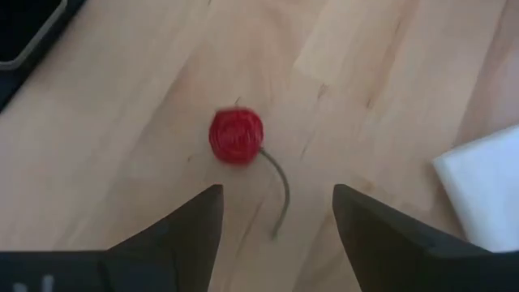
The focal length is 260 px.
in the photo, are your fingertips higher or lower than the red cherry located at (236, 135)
In the photo, the fingertips appear lower than the red cherry located at (236, 135).

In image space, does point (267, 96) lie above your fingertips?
Yes.

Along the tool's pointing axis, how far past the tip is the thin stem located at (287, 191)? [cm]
1.1 centimetres or so.

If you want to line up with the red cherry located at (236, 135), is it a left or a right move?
My answer: left.

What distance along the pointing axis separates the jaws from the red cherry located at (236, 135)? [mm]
Around 10 millimetres to go.

